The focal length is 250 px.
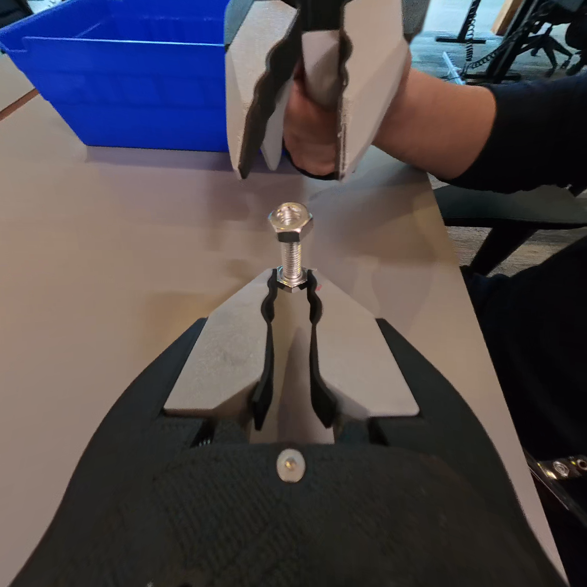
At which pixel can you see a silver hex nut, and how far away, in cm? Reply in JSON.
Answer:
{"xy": [290, 220], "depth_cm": 10.1}

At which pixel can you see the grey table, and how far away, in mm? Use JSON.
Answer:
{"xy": [95, 254], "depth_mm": 224}

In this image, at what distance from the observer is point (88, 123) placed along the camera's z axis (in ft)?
0.948

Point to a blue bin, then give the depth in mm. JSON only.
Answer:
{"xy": [127, 89], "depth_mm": 252}

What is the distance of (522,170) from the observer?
0.278 meters

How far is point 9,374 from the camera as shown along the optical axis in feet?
0.553

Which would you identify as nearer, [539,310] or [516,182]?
[539,310]

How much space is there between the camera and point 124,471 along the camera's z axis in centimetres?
5.2

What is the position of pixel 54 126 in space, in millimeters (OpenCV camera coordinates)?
(-332, -233, 342)

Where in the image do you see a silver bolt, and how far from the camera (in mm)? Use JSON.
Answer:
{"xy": [290, 260], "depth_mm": 118}

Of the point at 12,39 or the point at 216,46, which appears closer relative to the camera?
the point at 216,46

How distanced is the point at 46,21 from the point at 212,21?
195 millimetres

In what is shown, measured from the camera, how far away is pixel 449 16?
3.208m

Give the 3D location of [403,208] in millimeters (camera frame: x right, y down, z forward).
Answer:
(115, -89, 258)

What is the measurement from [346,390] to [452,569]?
0.117 feet

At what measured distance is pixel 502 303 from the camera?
0.314m

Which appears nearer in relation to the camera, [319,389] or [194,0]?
[319,389]

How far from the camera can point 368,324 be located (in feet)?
0.301

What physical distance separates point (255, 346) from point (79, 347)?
0.569ft

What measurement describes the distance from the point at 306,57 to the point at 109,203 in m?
0.236

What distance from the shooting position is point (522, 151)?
0.865ft
